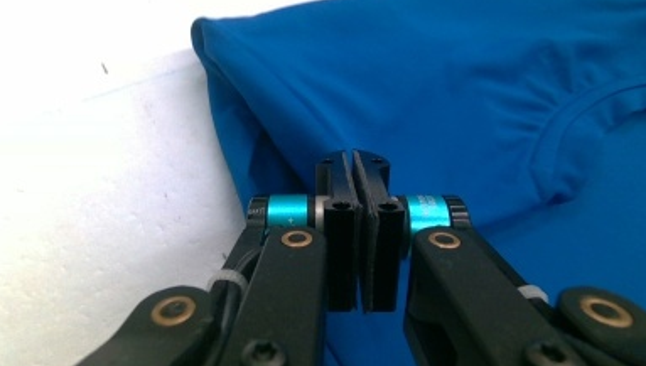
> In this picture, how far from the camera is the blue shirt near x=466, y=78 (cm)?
Its depth is about 17.4 centimeters.
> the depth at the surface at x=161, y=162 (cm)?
Roughly 12.6 centimeters.
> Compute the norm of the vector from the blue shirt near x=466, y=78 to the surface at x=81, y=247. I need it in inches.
My estimate is 6.7 inches.
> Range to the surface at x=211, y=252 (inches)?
Depth: 4.6 inches.
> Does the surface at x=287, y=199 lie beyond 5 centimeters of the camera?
yes
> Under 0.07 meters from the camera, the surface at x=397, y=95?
no
